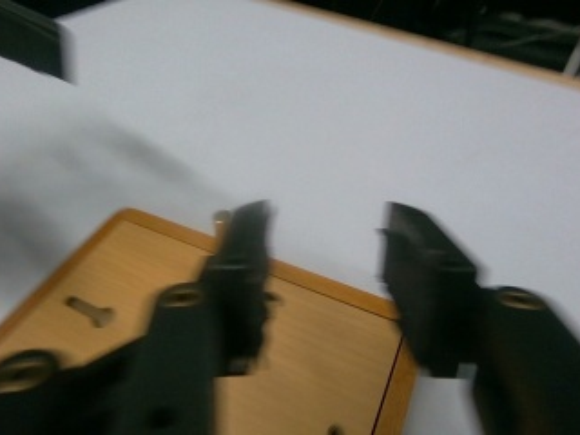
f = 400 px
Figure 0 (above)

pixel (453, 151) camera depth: 27.1 centimeters.
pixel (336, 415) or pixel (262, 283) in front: Pixel (262, 283).
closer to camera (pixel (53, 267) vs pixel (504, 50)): Pixel (53, 267).
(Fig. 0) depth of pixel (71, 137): 31.4 centimeters.
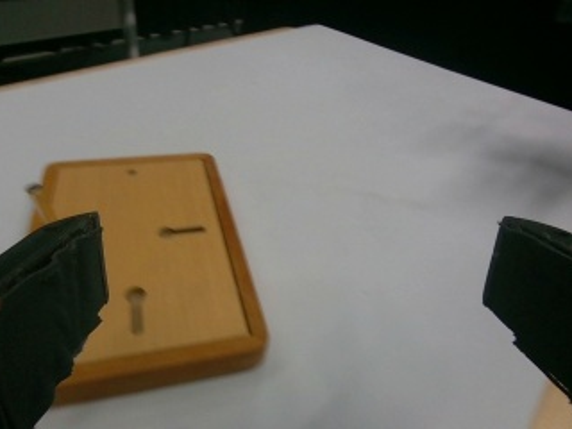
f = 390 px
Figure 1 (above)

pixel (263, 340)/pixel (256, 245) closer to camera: Pixel (263, 340).
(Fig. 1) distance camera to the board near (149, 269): 20.9 centimeters.
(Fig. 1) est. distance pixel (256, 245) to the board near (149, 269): 7.8 centimeters.
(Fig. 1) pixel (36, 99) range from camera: 37.4 centimeters.
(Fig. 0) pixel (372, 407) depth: 14.3 centimeters.
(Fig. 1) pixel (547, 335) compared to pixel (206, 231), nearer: Pixel (547, 335).
